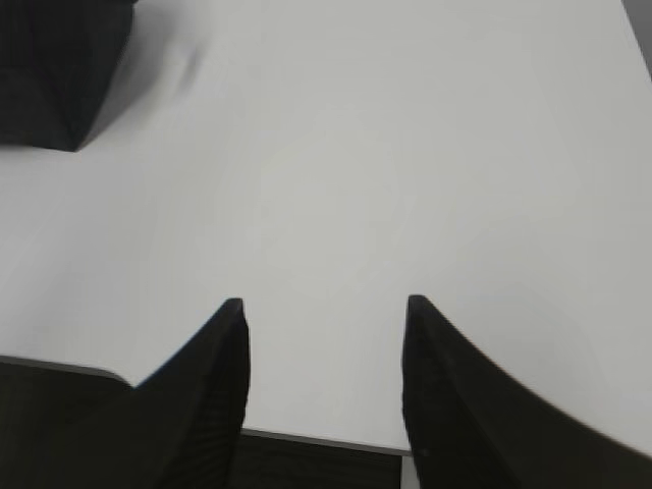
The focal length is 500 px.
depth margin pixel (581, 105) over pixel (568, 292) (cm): 12
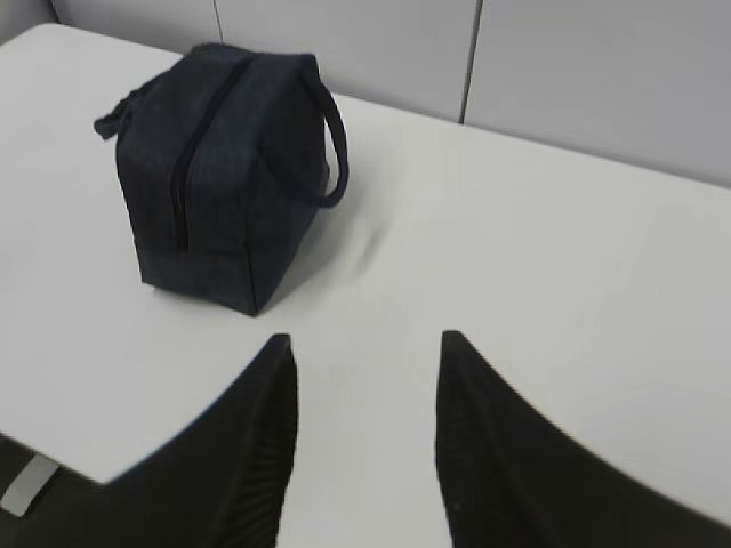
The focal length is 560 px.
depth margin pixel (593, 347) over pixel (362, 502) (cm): 8
